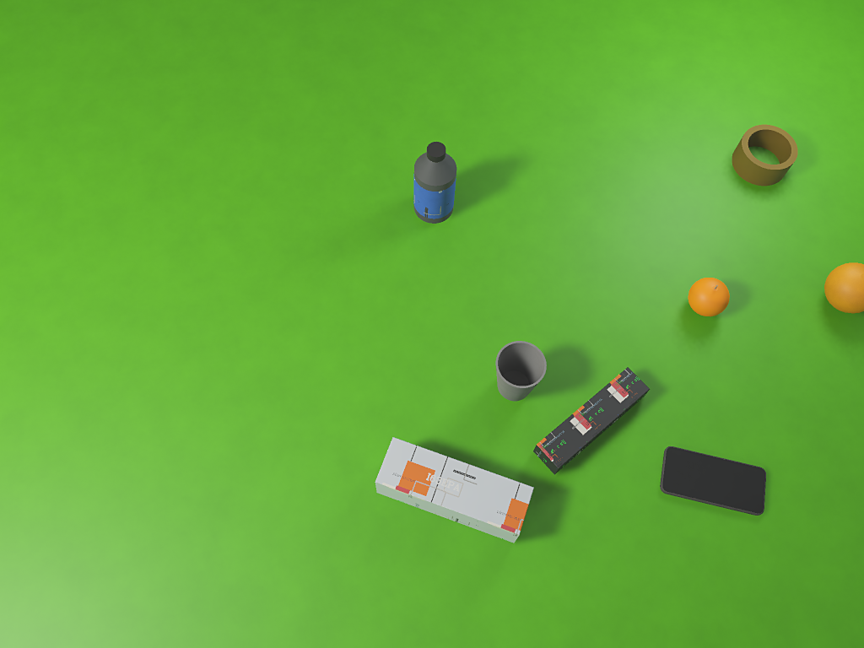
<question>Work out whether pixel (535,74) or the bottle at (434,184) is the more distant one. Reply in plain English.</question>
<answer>Comparing the bottle at (434,184) and pixel (535,74), the more distant object is pixel (535,74).</answer>
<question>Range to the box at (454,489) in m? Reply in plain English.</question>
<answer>Looking through the camera, the box at (454,489) is about 1.11 m away.</answer>
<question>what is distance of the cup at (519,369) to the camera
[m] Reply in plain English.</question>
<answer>The estimated depth of the cup at (519,369) from the camera is 1.24 m.</answer>
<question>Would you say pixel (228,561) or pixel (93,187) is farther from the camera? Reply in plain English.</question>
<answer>Looking at pixel (228,561) and pixel (93,187), the one further back is pixel (93,187).</answer>
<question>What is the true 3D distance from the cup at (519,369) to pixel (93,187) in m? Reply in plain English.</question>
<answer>The real-world distance between the cup at (519,369) and pixel (93,187) is approximately 0.80 m.</answer>
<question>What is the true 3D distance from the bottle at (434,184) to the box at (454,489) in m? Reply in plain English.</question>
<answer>Taking depth into account, the bottle at (434,184) and the box at (454,489) are 0.48 m apart.</answer>
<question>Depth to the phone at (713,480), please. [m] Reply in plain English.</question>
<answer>In this image, the depth of the phone at (713,480) is roughly 1.18 m.</answer>
